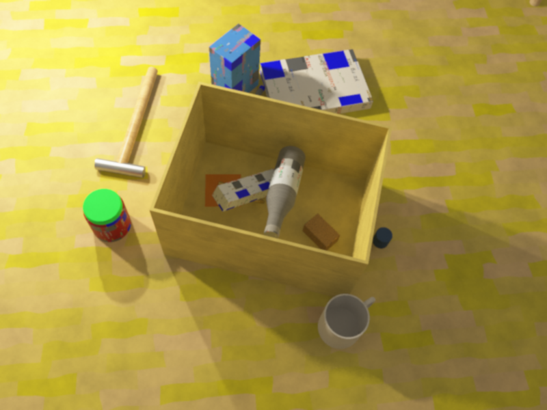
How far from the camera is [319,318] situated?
1.145m

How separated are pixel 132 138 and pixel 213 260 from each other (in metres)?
0.365

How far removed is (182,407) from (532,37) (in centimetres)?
131.9

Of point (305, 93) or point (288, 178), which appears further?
point (305, 93)

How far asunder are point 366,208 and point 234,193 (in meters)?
0.275

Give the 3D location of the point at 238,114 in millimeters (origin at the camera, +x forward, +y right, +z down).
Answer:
(1181, -74, -193)

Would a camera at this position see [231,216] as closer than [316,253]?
No

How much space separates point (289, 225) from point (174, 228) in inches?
11.57

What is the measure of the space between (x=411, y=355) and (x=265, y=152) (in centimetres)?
54.9

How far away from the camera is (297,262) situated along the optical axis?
1.044 m

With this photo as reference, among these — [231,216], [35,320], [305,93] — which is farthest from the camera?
[305,93]

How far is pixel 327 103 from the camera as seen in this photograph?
135.4 cm

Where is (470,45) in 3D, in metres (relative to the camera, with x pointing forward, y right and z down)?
(1.505, 0.534, -0.434)

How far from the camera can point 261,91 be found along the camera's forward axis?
1.379 meters

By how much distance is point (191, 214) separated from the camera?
48.45 inches

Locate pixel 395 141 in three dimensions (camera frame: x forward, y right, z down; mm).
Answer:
(1353, 298, -156)

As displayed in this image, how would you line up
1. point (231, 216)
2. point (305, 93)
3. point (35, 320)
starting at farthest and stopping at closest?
point (305, 93) > point (231, 216) > point (35, 320)

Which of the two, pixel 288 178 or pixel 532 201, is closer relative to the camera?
pixel 288 178

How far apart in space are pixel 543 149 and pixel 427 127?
0.288m

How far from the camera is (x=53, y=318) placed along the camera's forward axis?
1115mm

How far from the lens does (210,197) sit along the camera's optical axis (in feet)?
4.095

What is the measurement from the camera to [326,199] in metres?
1.267

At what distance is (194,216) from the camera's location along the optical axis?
4.031 ft
